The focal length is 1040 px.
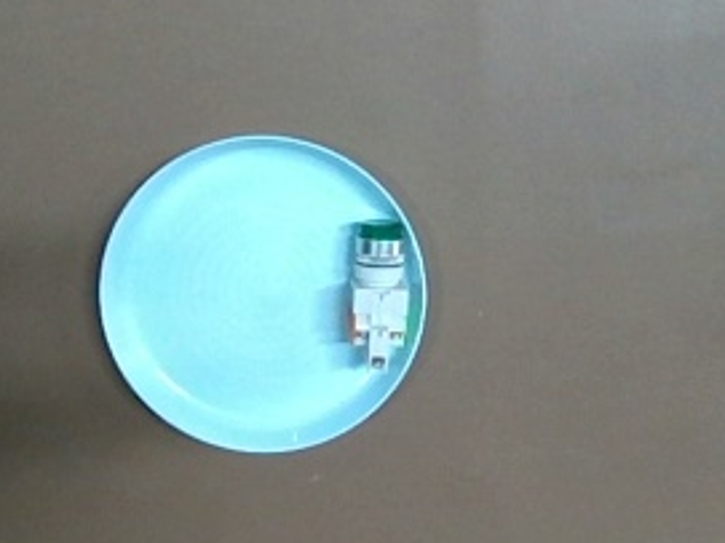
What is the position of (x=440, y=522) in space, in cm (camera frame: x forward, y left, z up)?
(63.8, -4.7, -15.2)

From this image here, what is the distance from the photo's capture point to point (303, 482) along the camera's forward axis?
0.629 meters

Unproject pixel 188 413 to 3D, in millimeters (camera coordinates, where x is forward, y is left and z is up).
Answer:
(607, 102, -82)

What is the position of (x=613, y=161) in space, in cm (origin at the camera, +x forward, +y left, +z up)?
(59.5, -14.3, 6.3)

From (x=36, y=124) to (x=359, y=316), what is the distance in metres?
0.212

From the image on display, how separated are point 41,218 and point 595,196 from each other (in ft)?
1.042

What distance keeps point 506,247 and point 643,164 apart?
0.091 m

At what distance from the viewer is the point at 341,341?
60.7 cm

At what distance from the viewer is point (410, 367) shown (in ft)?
2.022

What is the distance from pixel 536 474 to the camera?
0.634 m

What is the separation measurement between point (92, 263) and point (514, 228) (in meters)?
0.244

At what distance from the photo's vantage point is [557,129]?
0.589 metres

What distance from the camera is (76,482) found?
0.623 m

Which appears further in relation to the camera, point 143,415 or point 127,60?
point 143,415

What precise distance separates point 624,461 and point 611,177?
17.3 cm

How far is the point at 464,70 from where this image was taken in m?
0.580

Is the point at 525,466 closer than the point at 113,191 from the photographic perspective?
No

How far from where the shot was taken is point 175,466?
24.55 inches

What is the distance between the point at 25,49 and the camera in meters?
0.567

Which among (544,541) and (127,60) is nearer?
(127,60)

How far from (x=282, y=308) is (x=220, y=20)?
168 mm
